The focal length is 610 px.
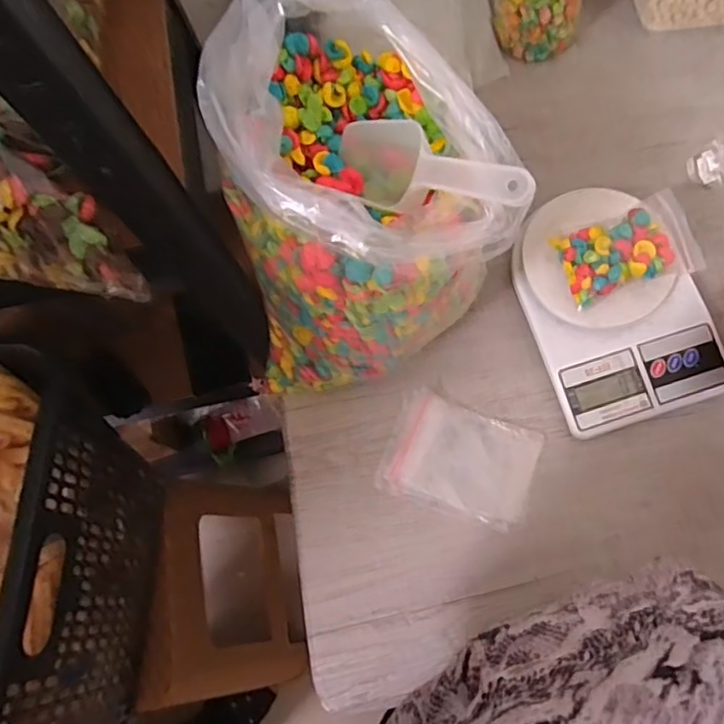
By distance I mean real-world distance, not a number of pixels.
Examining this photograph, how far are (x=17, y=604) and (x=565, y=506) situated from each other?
439 mm

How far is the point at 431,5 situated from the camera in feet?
2.115

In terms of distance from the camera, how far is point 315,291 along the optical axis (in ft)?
1.301

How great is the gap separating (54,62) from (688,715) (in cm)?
44.4

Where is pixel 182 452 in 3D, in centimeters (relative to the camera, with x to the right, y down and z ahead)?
(-34.2, 18.4, 128.1)

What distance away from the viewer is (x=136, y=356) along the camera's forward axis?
3.040ft

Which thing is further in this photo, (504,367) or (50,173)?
(504,367)

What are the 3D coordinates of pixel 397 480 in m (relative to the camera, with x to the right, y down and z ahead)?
(0.035, 0.103, 0.524)

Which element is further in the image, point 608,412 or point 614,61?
point 614,61

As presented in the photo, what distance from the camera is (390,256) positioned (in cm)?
34.6

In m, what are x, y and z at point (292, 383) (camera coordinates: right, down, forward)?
(-0.056, 0.021, 0.564)

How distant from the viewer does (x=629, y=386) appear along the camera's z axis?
506 millimetres

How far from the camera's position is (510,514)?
1.644ft

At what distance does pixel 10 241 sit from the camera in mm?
457

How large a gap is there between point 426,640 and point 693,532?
0.237 metres

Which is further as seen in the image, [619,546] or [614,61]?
[614,61]

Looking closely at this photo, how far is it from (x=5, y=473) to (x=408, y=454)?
36.4 centimetres

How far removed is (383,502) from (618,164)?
1.315 feet

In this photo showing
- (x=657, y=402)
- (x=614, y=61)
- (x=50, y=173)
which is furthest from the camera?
(x=614, y=61)

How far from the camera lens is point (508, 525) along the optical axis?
499 millimetres

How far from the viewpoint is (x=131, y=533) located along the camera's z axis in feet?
2.446

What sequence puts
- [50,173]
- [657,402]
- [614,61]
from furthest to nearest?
[614,61], [657,402], [50,173]

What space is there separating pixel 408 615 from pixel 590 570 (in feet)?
0.505
